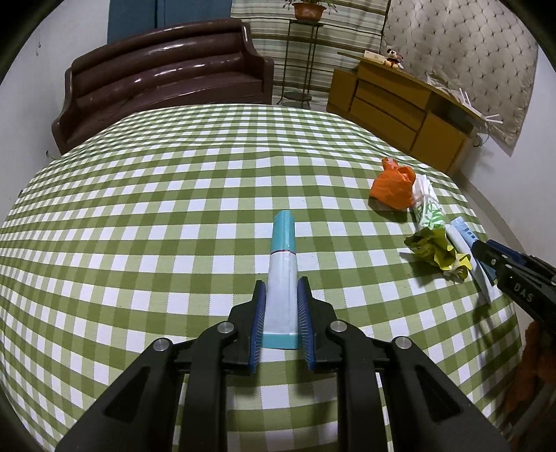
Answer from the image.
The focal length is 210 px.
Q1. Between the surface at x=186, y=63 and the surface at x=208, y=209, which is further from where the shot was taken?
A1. The surface at x=186, y=63

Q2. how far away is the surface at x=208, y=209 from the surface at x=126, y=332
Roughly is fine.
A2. Roughly 11 cm

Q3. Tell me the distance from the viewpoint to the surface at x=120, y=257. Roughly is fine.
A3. Roughly 13 cm

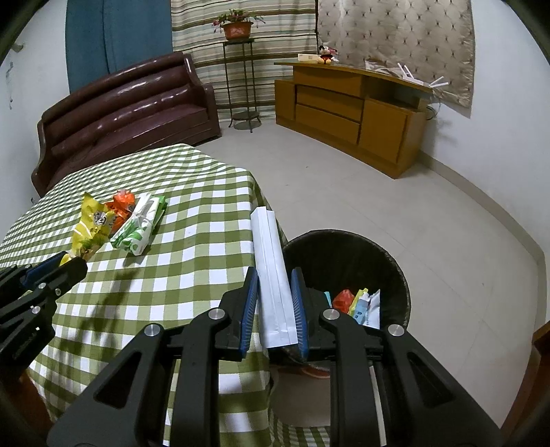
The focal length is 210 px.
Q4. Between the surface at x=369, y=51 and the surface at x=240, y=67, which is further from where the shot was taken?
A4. The surface at x=240, y=67

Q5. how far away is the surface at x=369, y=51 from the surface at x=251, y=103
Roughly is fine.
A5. Roughly 128 cm

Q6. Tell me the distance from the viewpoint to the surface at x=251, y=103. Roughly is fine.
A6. Roughly 193 cm

